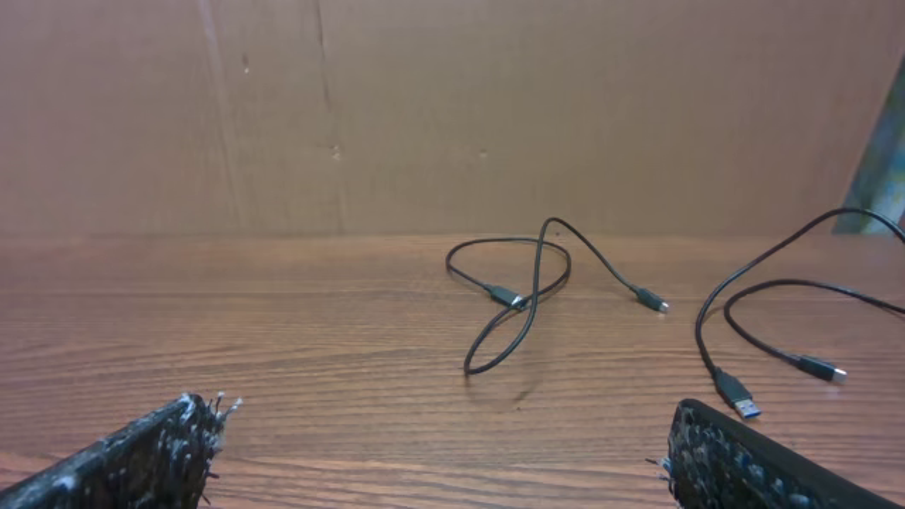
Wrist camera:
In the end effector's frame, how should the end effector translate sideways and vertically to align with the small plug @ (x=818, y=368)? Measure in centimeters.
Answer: 29.6 centimeters to the right, 16.6 centimeters down
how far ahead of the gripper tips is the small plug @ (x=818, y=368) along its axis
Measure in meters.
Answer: approximately 0.224 meters
